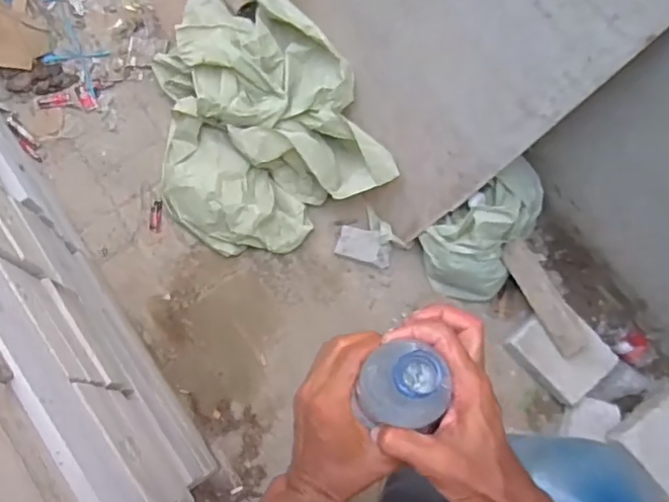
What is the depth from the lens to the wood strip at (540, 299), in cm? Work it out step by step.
Edges: (507, 246), (581, 351)
Real size parallel to the image plane ≈ 30.1 cm
Size in the image = √((581 − 507)² + (351 − 246)²) = 128 px
Focal length ≈ 590 px
Distance = focal length × real size / size in the image = 590 × 30.1 / 128 = 138.7 cm
